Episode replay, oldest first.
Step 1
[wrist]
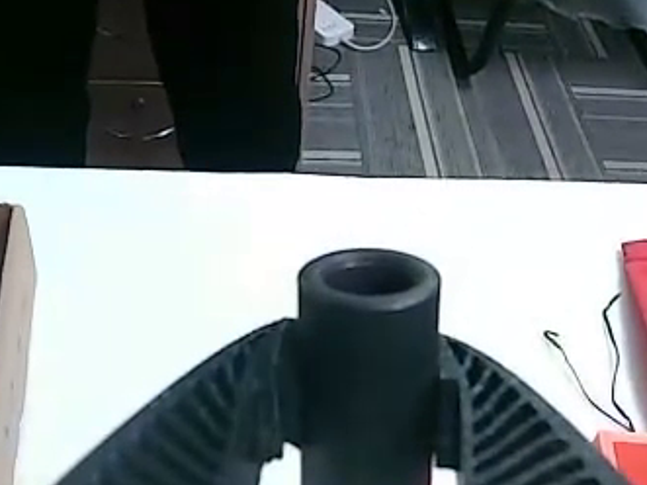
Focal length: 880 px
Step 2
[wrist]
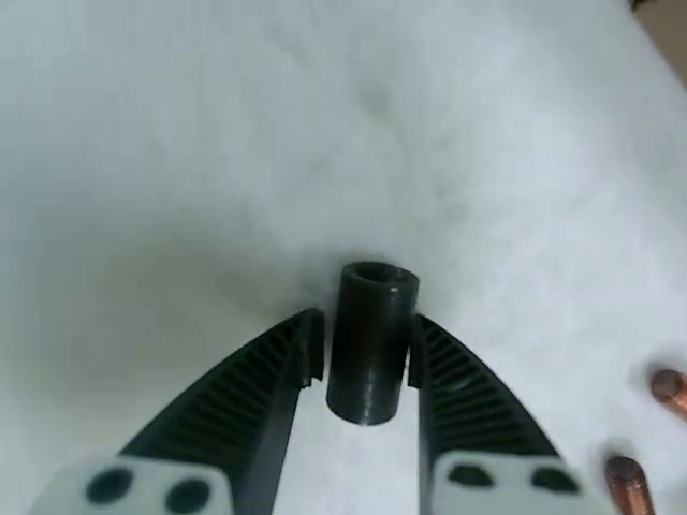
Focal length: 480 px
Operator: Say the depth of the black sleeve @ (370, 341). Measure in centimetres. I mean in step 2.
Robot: 11.3 centimetres
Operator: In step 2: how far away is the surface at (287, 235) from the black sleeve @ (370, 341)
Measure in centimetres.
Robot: 3.2 centimetres
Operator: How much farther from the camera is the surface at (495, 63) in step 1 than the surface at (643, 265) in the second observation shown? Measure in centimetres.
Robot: 187.1 centimetres
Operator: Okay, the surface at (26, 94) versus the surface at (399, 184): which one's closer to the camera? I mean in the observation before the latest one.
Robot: The surface at (399, 184)
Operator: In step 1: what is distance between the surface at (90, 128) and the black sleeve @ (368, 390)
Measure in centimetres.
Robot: 146.5 centimetres
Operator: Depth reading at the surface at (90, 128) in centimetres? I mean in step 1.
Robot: 151.9 centimetres
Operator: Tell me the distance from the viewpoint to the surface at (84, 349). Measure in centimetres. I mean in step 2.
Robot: 12.1 centimetres
